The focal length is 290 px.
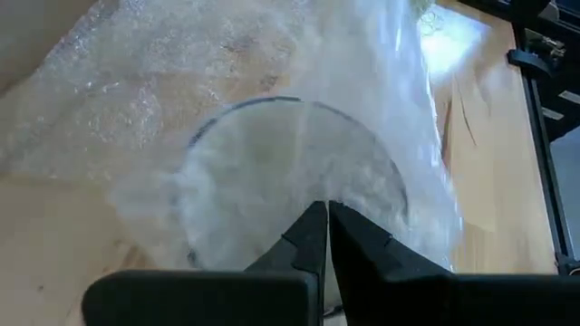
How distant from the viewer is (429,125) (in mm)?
288

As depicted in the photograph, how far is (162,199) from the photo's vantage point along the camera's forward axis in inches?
8.03

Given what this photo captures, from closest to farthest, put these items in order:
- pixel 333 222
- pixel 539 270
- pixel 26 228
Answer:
pixel 333 222 → pixel 26 228 → pixel 539 270

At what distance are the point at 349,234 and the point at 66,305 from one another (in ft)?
0.588

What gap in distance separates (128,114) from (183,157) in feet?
0.206

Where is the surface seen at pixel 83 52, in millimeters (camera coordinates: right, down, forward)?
(-183, -99, 254)

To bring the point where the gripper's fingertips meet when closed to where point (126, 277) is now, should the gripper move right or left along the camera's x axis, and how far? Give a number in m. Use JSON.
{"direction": "left", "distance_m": 0.030}

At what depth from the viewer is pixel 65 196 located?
19.4cm

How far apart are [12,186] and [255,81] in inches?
7.67

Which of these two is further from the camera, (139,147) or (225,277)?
(139,147)

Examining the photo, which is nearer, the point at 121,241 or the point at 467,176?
the point at 121,241

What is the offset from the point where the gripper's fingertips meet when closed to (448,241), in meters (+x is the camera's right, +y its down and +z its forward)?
(0.114, 0.041, 0.123)

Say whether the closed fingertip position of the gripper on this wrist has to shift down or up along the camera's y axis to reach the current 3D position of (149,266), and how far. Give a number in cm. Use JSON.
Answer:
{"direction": "down", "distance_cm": 4.4}

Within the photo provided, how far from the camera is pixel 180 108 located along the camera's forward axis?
0.246 metres

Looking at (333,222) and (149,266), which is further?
(149,266)

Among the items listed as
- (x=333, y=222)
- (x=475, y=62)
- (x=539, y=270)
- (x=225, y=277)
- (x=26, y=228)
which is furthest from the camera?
(x=475, y=62)

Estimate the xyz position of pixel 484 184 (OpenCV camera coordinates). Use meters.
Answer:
(0.182, 0.017, 0.276)

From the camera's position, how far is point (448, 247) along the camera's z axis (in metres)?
0.230

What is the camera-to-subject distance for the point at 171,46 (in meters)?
0.281

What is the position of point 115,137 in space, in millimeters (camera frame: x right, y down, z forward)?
(-135, -22, 223)

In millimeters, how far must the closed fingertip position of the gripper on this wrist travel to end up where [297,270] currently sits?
52

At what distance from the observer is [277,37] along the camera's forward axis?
0.999 ft

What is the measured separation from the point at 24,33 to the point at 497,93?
0.470m

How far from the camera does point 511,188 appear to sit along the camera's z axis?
28.0cm

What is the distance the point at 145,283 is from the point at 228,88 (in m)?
0.251

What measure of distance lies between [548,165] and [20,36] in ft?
1.601

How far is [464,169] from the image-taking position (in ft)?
0.920
